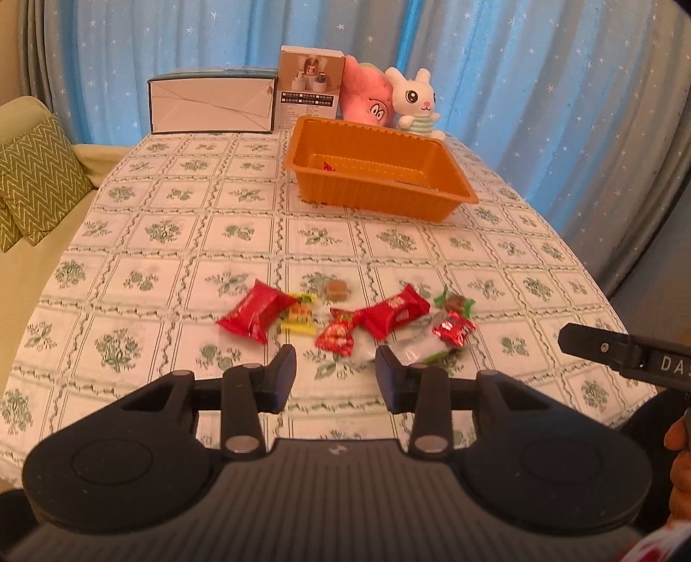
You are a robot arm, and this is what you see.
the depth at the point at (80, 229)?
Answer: ~13.3 inches
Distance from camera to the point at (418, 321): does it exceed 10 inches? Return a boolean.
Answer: True
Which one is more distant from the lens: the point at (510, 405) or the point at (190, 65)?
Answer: The point at (190, 65)
